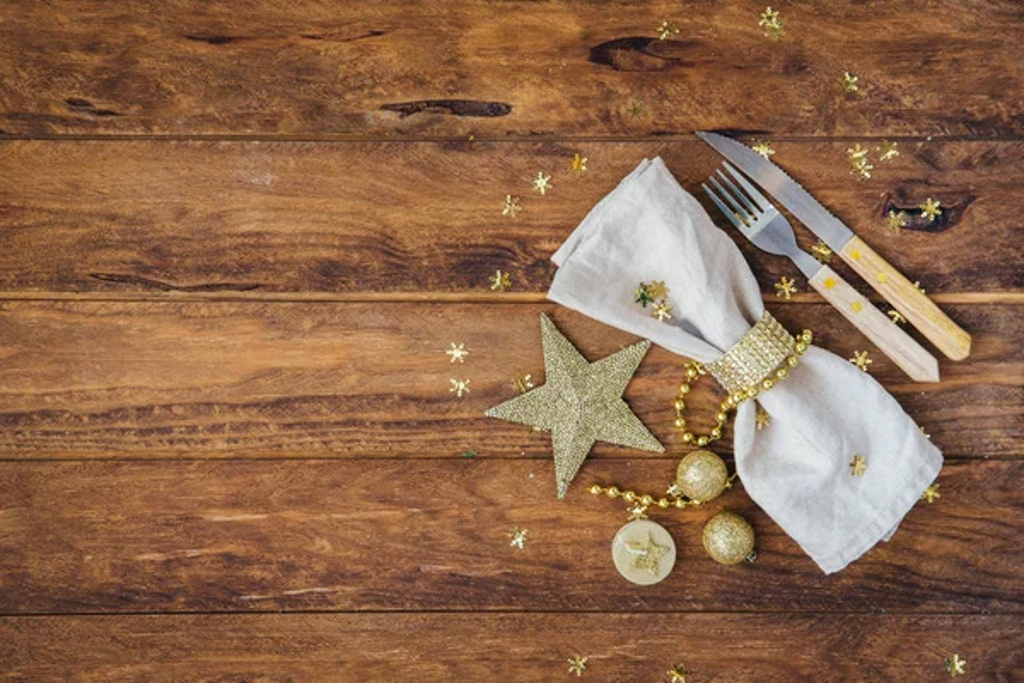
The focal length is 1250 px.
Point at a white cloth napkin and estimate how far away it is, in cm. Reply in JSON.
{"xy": [794, 405], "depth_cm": 79.6}
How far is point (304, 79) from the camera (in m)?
0.827
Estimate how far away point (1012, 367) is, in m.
0.829
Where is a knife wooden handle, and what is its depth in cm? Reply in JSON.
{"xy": [908, 299], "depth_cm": 80.8}
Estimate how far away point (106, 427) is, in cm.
83.4
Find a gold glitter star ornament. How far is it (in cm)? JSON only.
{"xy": [581, 403], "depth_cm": 81.5}
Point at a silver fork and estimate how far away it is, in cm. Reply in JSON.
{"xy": [816, 272], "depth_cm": 80.5}
